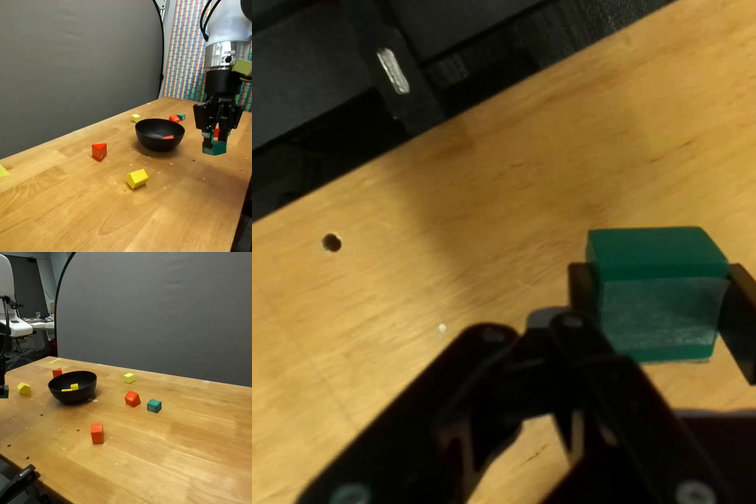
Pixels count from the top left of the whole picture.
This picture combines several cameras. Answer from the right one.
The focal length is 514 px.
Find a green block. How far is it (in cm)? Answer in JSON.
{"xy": [664, 316], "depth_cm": 15.7}
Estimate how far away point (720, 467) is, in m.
0.082
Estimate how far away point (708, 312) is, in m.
0.159
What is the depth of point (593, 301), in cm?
14.4
